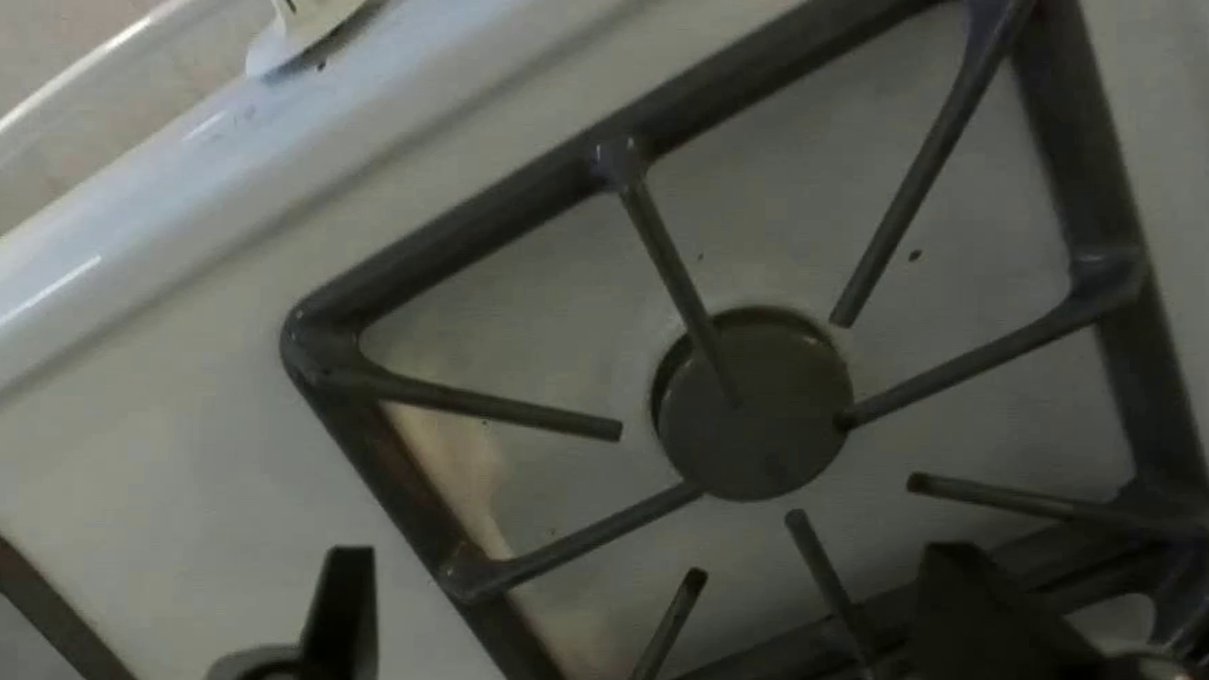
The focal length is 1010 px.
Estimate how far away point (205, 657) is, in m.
0.42
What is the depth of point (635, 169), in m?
0.30
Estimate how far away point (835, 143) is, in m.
0.33
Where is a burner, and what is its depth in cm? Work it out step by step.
Location: (753, 448)
Edge pixels: (671, 459), (835, 350)
Apparent span = √((835 − 671)² + (459 − 350)²) = 197 px
Actual span ≈ 6.7 cm
Depth = focal length × actual span ÷ apparent span = 1010 × 6.7 ÷ 197 = 34.4 cm
